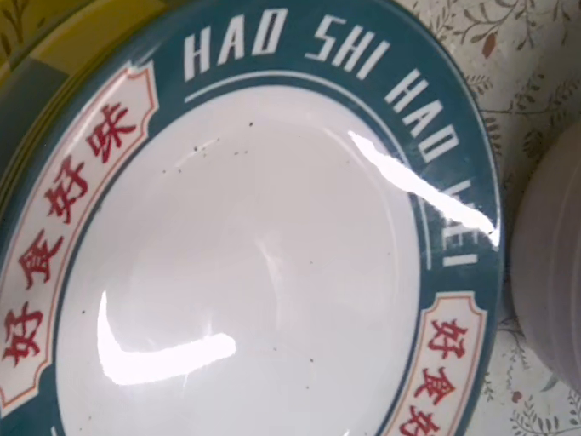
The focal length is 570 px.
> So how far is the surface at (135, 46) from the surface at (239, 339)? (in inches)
4 in
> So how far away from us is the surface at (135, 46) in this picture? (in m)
0.14 m
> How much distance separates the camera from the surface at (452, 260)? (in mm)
241 mm
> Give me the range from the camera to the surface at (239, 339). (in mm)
194 mm
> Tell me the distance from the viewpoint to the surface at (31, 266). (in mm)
129 mm
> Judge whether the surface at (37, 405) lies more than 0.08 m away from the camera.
Yep
